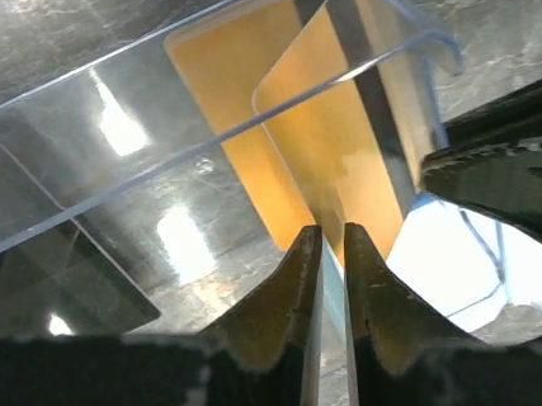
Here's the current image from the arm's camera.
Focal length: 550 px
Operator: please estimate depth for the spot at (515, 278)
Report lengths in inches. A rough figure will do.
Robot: Estimated at 10 inches.
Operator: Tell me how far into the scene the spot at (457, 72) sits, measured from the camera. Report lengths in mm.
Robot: I'd estimate 180 millimetres.
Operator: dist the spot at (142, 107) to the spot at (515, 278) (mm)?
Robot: That's roughly 182 millimetres.
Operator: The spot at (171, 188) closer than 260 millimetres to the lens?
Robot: Yes
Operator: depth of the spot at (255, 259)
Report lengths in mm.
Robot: That's 220 millimetres.
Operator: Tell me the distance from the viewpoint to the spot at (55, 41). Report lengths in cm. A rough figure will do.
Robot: 15 centimetres or so.
